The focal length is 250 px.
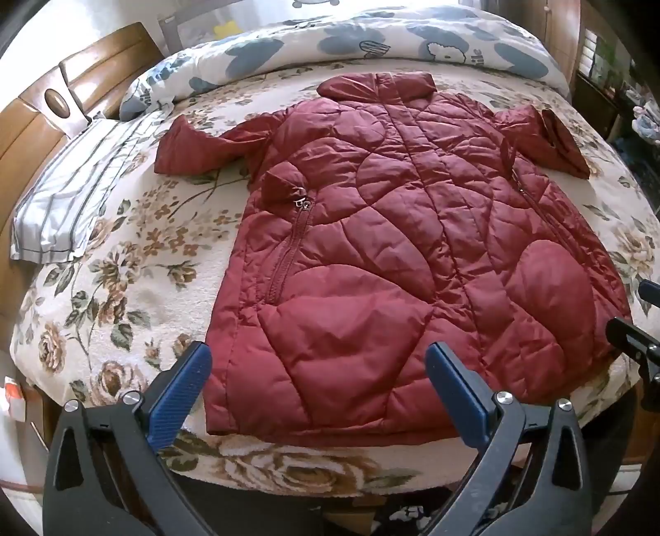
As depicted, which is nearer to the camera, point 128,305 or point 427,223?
point 427,223

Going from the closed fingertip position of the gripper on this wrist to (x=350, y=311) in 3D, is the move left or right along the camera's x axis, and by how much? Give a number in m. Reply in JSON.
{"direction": "right", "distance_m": 0.027}

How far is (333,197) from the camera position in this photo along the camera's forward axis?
0.297m

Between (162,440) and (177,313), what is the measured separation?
0.267 metres

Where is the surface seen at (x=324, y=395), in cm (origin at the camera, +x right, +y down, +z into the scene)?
(0.5, 9.1, 17.1)

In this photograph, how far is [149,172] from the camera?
50.3 centimetres

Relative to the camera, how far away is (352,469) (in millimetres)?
187

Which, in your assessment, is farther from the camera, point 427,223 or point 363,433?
point 427,223

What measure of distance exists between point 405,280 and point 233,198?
11.86 inches

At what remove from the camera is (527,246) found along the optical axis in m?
0.220

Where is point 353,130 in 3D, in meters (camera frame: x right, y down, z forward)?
(0.055, -0.213, 0.345)

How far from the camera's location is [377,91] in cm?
42.6

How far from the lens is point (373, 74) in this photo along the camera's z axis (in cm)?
43.7

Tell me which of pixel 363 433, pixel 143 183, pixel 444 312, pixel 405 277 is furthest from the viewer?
pixel 143 183

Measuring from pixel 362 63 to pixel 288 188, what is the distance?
0.695 metres

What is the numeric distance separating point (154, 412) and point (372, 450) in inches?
7.99

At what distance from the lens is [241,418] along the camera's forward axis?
0.169 m

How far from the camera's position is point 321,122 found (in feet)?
1.155

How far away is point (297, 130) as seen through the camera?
345 mm

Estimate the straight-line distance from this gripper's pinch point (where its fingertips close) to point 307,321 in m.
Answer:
0.072

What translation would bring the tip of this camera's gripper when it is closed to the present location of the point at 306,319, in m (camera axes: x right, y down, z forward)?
(-0.008, 0.005, 0.073)

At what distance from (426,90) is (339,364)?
55.3 centimetres

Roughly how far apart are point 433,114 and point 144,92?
1072 mm

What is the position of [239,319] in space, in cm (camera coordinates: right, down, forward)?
(-7.4, 4.6, 22.9)

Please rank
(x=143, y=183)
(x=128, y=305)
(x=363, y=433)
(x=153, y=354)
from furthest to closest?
(x=143, y=183), (x=128, y=305), (x=153, y=354), (x=363, y=433)

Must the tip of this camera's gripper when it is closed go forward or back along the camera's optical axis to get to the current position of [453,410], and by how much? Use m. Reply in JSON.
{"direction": "back", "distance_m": 0.052}

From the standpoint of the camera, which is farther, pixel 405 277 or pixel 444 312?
pixel 405 277
